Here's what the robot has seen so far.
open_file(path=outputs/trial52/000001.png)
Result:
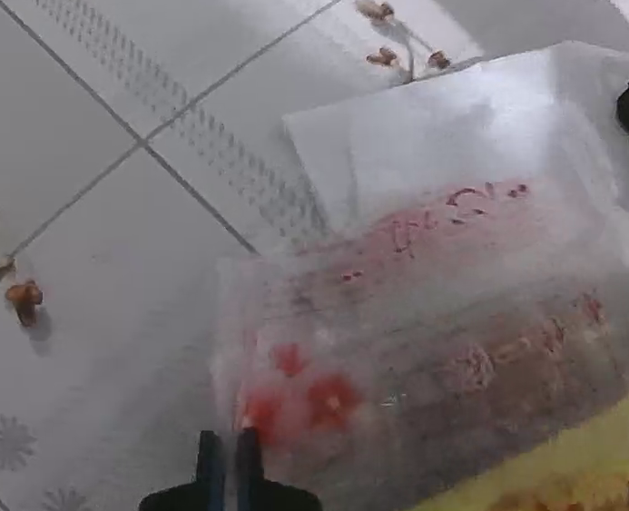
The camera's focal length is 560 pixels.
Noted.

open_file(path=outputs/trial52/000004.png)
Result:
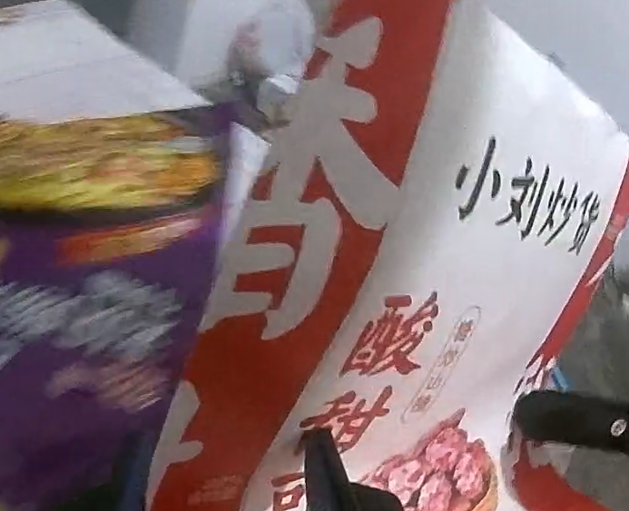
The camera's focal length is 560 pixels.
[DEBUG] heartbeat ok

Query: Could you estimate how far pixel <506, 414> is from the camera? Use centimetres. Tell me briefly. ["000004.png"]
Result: About 18.7 cm.
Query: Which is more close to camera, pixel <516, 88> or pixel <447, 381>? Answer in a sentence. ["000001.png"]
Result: Pixel <447, 381> is nearer the lens.
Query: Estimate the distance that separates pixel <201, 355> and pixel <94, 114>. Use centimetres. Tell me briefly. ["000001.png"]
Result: About 7.7 cm.
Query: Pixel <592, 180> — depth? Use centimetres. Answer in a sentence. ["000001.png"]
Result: It's roughly 16.6 cm from the lens.
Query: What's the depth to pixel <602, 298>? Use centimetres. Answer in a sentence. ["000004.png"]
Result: Pixel <602, 298> sits about 145.9 cm away.
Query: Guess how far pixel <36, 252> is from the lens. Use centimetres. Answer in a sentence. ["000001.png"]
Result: It's roughly 13.7 cm from the lens.
